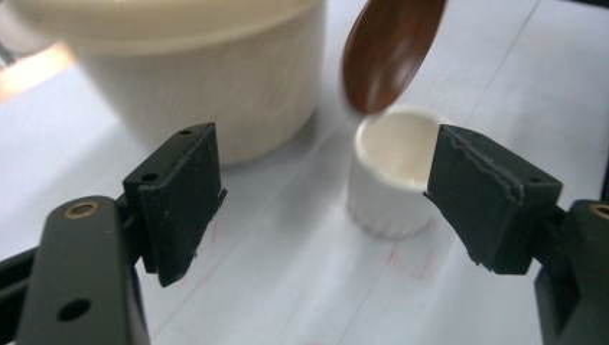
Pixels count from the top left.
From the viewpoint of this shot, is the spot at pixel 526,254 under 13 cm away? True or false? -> True.
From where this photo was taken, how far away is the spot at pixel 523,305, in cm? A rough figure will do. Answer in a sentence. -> It's 19 cm away.
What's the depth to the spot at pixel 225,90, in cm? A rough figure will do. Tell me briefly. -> 18 cm from the camera.
